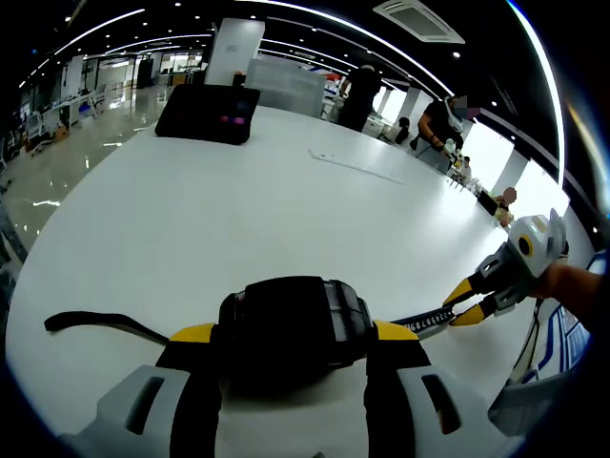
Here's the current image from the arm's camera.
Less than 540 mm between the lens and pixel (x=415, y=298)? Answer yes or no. yes
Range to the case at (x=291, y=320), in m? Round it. about 0.08 m
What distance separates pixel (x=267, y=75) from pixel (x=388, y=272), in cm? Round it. about 112 cm
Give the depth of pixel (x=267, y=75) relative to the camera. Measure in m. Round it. about 0.84 m
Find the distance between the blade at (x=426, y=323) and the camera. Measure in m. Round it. about 0.18 m
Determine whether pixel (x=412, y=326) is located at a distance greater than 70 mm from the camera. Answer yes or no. yes
